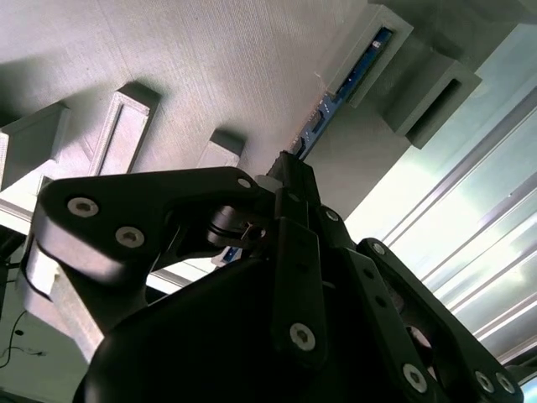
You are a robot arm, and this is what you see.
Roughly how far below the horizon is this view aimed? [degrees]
~57°
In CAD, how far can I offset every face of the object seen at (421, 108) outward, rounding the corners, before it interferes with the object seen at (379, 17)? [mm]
~20 millimetres
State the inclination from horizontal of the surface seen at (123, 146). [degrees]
~3°
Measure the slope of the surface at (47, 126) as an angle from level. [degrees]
~87°
